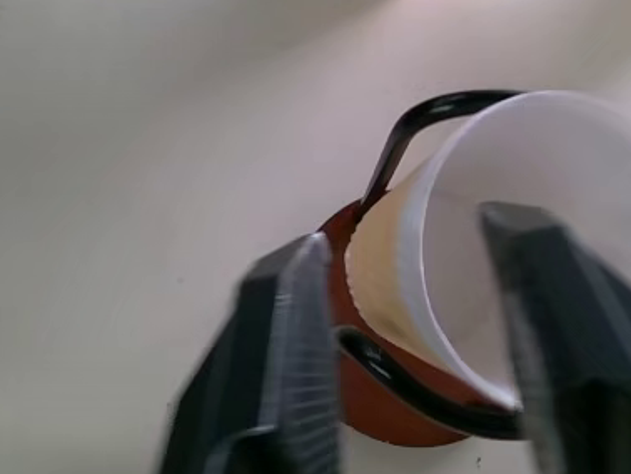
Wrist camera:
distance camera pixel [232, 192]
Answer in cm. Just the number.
27.7
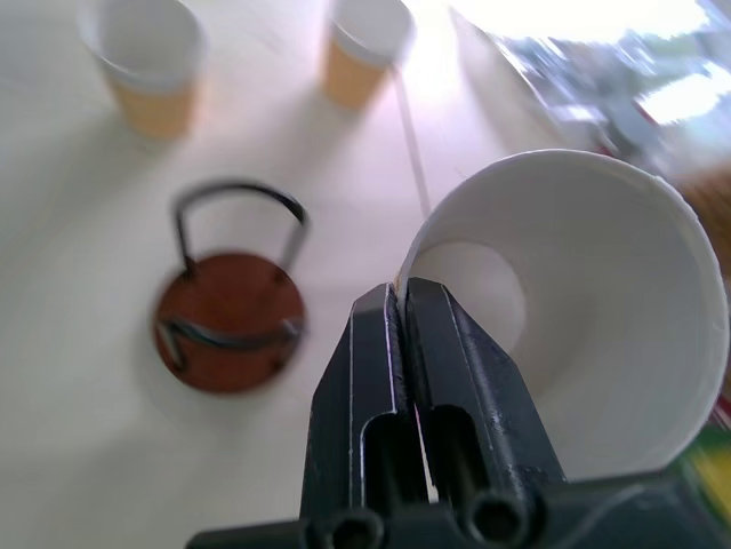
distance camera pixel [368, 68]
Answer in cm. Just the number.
36.4
